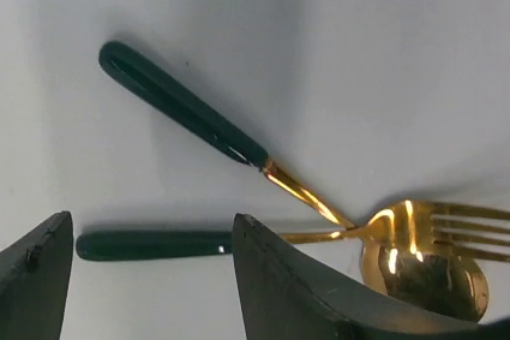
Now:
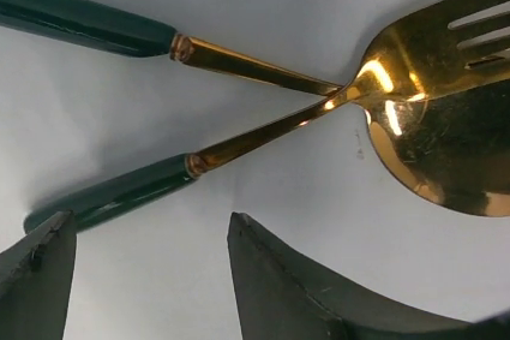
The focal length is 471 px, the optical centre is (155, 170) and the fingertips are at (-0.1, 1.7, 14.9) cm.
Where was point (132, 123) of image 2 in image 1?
[206, 199]
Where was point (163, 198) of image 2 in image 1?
[197, 259]
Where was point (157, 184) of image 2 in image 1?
[196, 246]
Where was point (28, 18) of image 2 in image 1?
[169, 104]
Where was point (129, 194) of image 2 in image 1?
[168, 245]
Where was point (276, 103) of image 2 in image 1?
[309, 221]
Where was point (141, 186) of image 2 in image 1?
[181, 243]
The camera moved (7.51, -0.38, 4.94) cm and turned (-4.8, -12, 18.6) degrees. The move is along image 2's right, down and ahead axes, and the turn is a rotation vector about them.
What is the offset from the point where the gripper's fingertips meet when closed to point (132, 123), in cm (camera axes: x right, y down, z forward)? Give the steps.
In image 1: (206, 199)
Lens distortion: small
Without the rotation = (206, 199) rotated by (4.8, 12, -18.6) degrees = (308, 125)
Parallax in x = 308 - 132 = 176 px
Pixels from centre = 308 - 155 = 153 px
Depth = (focal length × move right - pixels from centre × move ahead) / parallax = (471 × 7.51 - 153 × 4.94) / 176 = (3537.21 - 755.82) / 176 = 2781.39 / 176 = 15.8 cm
Right of the camera = (x - centre x) × depth / focal length = (132 - 155) × 15.8 / 471 = -0.8 cm
Down from the camera = (y - centre y) × depth / focal length = (123 - 170) × 15.8 / 471 = -1.6 cm
From the fingertips = (right, down, depth) - fingertips = (-0.8, -1.6, 15.8) - (-0.1, 1.7, 14.9) = (-0.7, -3.3, 0.9) cm
Between the fingers? no
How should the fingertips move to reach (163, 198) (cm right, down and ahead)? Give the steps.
In image 1: (197, 259)
Lens distortion: small
Without the rotation = (197, 259) rotated by (4.8, 12, -18.6) degrees = (318, 188)
Parallax in x = 318 - 163 = 155 px
Pixels from centre = 318 - 155 = 163 px
Depth = (focal length × move right - pixels from centre × move ahead) / parallax = (471 × 7.51 - 163 × 4.94) / 155 = (3537.21 - 805.22) / 155 = 2731.99 / 155 = 17.6 cm
Right of the camera = (x - centre x) × depth / focal length = (163 - 155) × 17.6 / 471 = 0.3 cm
Down from the camera = (y - centre y) × depth / focal length = (198 - 170) × 17.6 / 471 = 1.0 cm
From the fingertips = (right, down, depth) - fingertips = (0.3, 1.0, 17.6) - (-0.1, 1.7, 14.9) = (0.4, -0.7, 2.7) cm
Between the fingers? no
